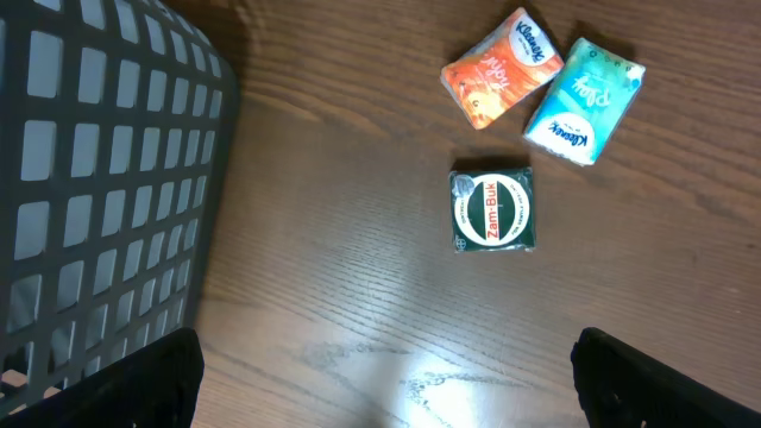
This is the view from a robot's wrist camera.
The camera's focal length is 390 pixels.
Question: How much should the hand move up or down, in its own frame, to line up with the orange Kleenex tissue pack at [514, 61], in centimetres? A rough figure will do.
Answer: It's 5 cm up in the gripper's frame.

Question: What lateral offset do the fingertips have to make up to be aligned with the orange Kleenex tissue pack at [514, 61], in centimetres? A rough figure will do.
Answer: 9 cm to the right.

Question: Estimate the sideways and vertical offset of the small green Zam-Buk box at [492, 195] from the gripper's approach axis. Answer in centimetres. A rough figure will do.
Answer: Move the gripper 8 cm to the right and 4 cm down.

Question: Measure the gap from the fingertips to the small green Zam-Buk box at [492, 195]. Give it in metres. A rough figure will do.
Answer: About 0.22 m.

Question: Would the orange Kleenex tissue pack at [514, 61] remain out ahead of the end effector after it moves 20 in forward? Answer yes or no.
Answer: No.

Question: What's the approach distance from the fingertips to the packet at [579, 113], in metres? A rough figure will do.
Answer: 0.20 m along the approach axis.

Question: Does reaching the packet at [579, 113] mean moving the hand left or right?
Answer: Should be right.

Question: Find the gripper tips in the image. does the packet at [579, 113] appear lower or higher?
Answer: In the image, the packet at [579, 113] appears higher than the gripper tips.

